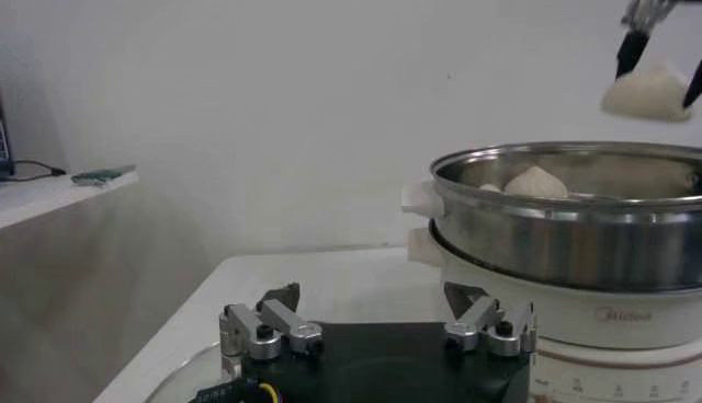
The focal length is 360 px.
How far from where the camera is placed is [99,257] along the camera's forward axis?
0.812m

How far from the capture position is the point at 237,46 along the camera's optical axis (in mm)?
658

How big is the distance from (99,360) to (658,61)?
4.487 ft

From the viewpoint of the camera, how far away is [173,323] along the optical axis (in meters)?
0.550

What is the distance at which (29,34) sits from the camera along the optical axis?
2.230 feet

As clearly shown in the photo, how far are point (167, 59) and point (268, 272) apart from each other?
44.5 cm

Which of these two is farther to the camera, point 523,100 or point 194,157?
point 194,157

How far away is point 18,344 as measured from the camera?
90.3cm

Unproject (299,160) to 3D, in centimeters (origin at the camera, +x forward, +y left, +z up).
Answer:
(71.4, 10.8, 8.8)

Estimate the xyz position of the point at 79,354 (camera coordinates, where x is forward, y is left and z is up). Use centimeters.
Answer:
(90.0, 69.5, -37.7)

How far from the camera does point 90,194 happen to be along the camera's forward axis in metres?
0.536

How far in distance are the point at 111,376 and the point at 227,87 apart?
0.802m

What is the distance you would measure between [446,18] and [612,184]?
14.83 inches

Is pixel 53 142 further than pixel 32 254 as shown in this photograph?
No

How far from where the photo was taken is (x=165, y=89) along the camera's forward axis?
27.19 inches

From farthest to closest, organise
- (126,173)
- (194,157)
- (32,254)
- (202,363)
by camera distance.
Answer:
(32,254), (194,157), (126,173), (202,363)

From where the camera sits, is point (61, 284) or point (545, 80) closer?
point (545, 80)

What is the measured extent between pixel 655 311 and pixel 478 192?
159mm

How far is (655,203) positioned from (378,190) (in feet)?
1.645

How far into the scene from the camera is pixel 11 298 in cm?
86.1

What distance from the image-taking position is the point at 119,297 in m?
0.841

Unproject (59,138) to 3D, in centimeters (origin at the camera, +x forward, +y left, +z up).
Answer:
(73.6, 60.8, 13.7)

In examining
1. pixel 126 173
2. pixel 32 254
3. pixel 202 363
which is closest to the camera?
pixel 202 363
